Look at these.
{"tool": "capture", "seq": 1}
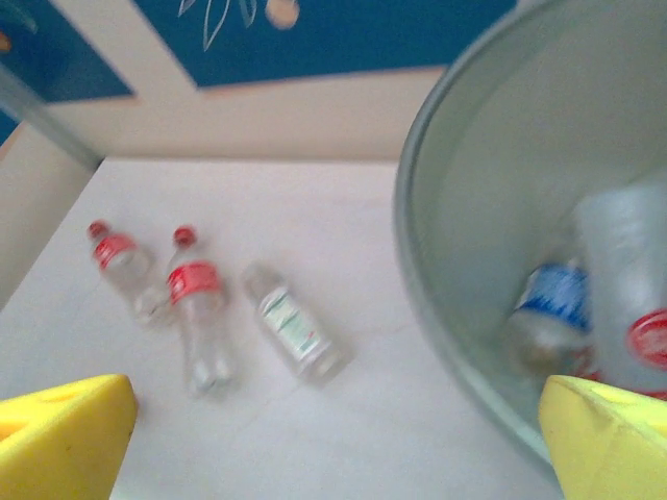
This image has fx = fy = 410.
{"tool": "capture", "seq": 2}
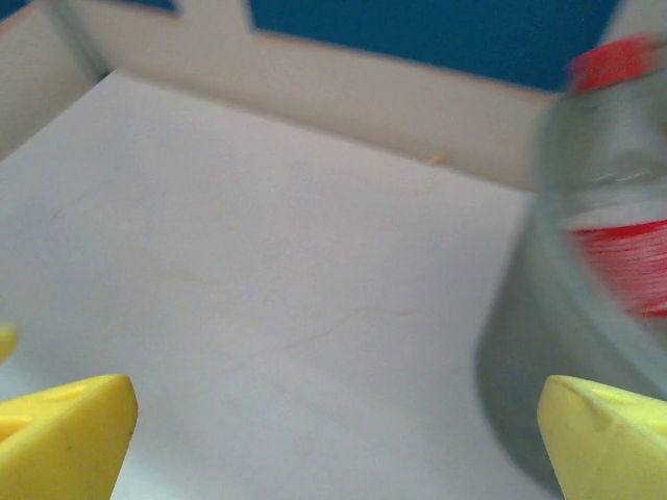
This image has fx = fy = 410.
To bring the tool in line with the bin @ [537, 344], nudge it right.
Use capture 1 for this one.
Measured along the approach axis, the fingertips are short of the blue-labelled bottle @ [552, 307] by eighteen centimetres.
